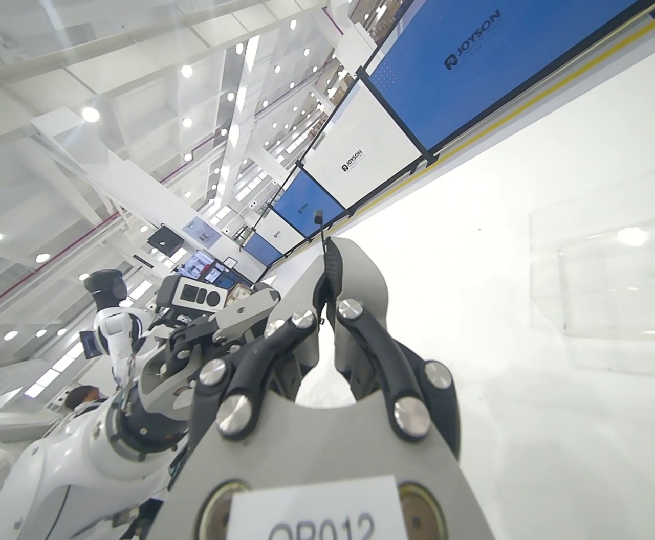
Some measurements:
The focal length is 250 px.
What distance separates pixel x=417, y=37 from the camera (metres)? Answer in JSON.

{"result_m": 1.705}

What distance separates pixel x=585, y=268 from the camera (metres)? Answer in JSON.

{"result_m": 0.176}

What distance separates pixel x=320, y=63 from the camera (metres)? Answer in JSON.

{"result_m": 6.337}

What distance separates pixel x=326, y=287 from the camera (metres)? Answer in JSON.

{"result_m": 0.114}

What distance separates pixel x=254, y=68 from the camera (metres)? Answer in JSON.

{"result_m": 5.439}

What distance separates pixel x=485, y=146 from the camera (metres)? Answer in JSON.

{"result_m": 1.700}

